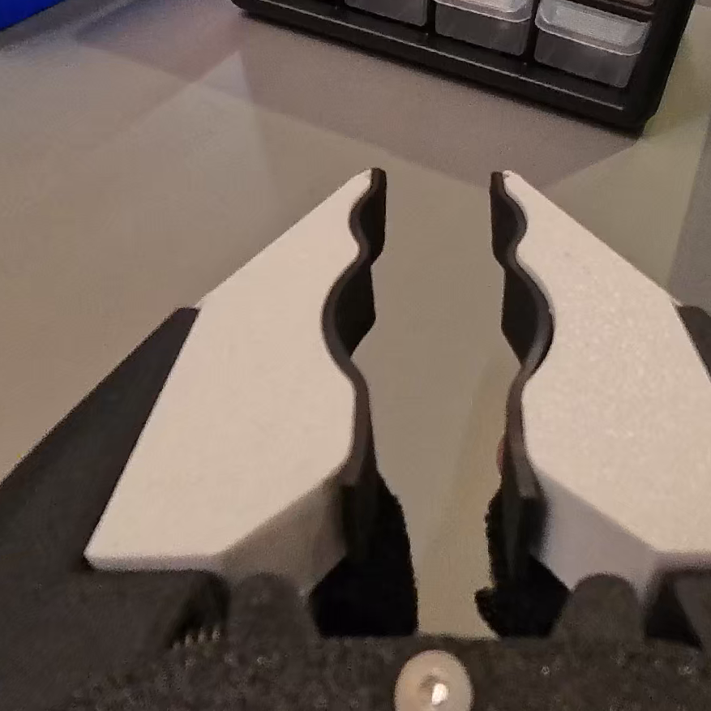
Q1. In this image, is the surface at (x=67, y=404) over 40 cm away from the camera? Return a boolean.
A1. false

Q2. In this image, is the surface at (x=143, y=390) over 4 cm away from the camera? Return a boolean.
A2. true

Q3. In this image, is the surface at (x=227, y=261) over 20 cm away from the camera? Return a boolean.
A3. true

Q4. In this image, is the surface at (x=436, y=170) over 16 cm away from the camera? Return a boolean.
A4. true

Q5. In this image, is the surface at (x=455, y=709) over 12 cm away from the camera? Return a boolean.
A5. false

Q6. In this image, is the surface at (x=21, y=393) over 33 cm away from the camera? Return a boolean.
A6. false

